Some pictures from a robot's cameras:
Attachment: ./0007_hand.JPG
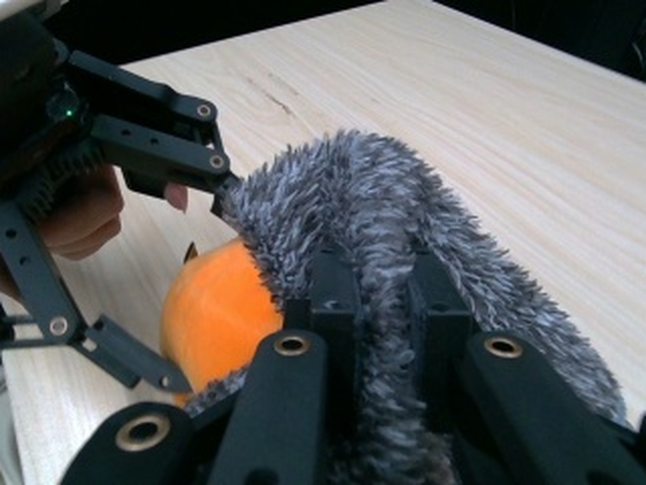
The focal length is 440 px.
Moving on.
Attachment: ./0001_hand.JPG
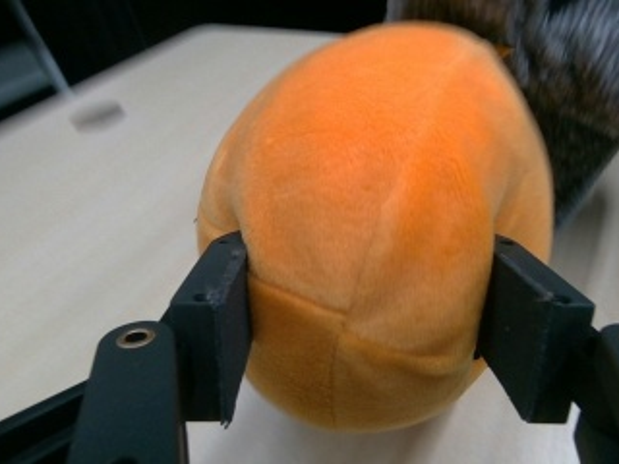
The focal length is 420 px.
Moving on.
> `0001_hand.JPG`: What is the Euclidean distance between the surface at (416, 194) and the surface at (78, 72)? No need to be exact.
about 85 in
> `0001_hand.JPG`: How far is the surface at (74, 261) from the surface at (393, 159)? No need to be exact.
about 10 in
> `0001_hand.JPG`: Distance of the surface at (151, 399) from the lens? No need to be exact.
about 2 in
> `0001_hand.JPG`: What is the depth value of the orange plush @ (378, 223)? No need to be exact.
about 3 in
